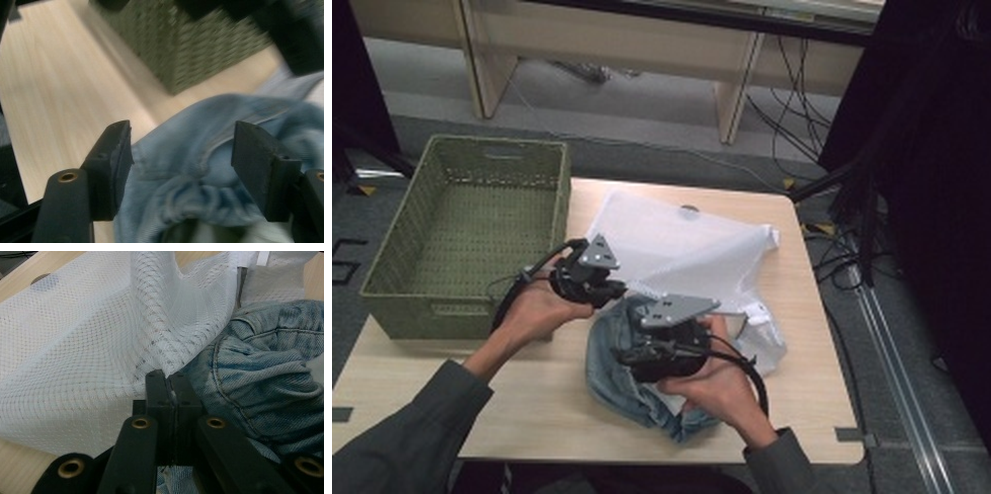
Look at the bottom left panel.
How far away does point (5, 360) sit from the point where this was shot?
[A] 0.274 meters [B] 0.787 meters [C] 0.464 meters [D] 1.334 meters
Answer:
A
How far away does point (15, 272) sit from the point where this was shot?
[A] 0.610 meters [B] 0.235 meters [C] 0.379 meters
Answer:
C
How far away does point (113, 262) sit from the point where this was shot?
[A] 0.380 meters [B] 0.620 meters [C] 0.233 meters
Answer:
A
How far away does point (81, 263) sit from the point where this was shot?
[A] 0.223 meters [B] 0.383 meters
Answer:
B
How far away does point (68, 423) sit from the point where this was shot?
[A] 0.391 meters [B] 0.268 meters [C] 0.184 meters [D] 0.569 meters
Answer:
C
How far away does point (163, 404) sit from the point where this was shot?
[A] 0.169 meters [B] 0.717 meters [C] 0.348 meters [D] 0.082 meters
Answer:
D
